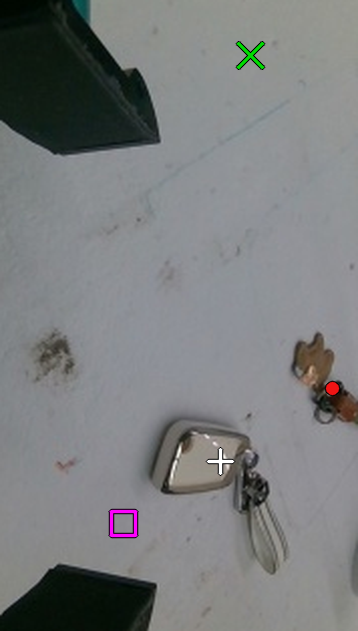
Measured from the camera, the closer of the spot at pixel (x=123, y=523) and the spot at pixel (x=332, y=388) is the spot at pixel (x=123, y=523).
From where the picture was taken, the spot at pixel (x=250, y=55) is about 241mm away.
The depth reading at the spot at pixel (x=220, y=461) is 266mm.
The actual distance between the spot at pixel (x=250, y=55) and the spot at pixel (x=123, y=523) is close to 269mm.
